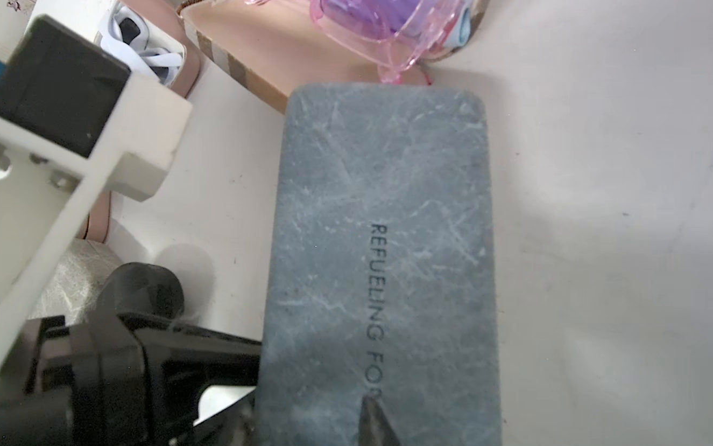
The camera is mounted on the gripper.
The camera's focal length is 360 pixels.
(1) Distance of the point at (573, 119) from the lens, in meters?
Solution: 0.138 meters
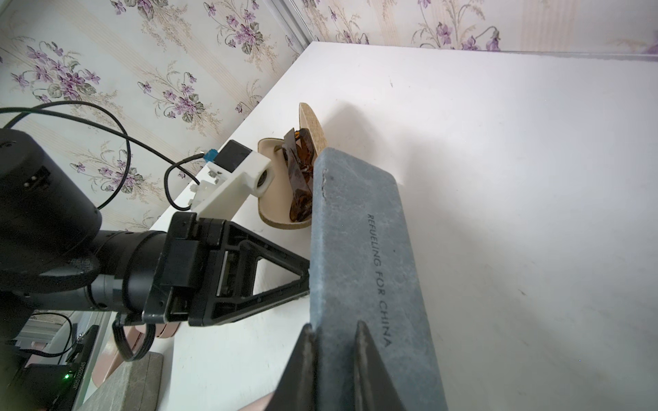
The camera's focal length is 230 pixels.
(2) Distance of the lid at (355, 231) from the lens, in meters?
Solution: 0.124 meters
